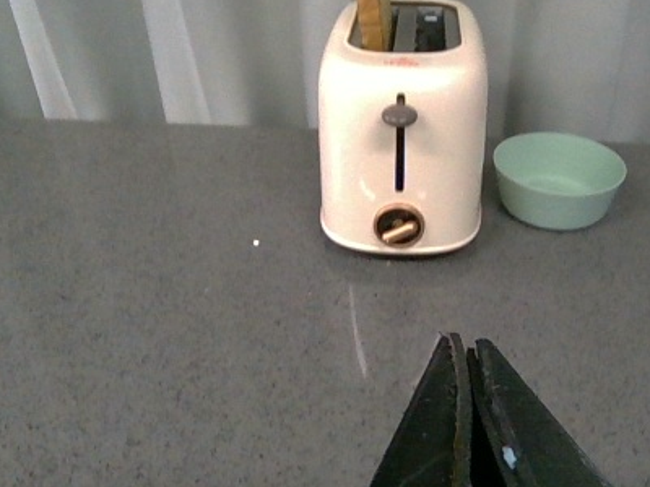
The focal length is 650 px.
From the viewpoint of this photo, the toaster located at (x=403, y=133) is 45 centimetres away.
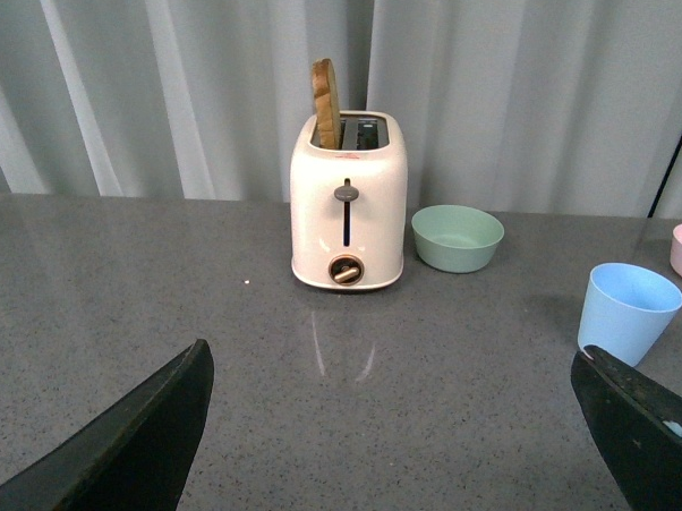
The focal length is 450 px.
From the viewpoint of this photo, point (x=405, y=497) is 32 centimetres away.
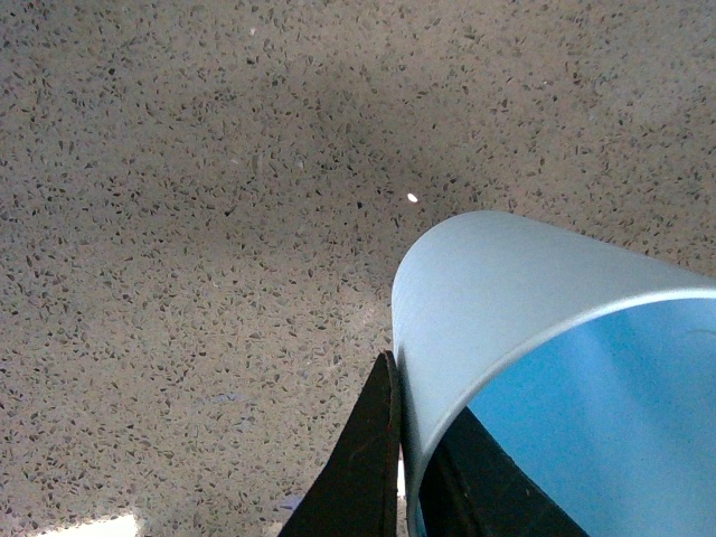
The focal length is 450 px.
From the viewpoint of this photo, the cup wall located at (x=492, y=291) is 8 centimetres away.
